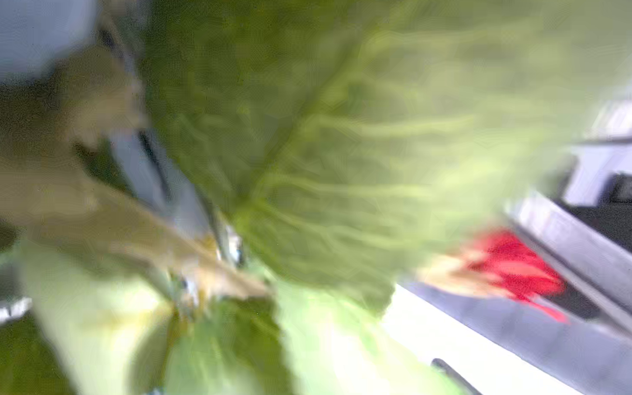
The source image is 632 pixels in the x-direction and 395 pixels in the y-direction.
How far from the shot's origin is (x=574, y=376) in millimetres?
444

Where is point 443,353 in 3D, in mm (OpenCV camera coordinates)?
(172, 203, 425)

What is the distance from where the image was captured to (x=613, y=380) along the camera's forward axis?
436 mm

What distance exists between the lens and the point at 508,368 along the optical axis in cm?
42.7

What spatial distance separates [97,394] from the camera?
5.9 cm

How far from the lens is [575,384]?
0.437 meters

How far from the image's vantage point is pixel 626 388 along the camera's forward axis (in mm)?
430

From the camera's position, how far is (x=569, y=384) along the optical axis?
435mm

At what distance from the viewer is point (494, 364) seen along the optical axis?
1.403ft

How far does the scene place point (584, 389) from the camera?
433 millimetres
